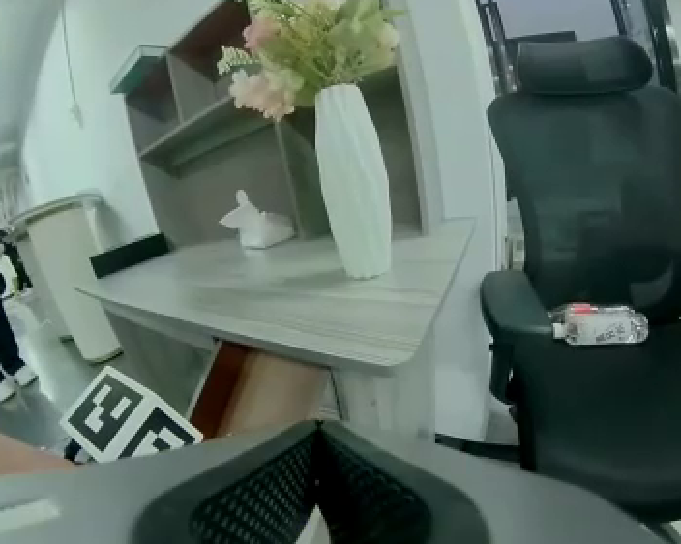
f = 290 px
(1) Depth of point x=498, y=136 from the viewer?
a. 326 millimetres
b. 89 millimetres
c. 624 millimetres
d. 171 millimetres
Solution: c
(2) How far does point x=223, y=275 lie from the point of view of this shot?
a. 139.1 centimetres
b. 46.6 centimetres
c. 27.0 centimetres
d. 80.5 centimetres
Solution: b
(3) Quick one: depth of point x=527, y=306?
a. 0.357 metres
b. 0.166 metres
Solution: a
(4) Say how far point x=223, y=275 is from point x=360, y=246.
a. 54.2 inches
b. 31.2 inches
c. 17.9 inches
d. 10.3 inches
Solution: d
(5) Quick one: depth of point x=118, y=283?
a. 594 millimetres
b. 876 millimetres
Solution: a
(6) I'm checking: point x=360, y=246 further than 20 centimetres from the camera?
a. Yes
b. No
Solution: a
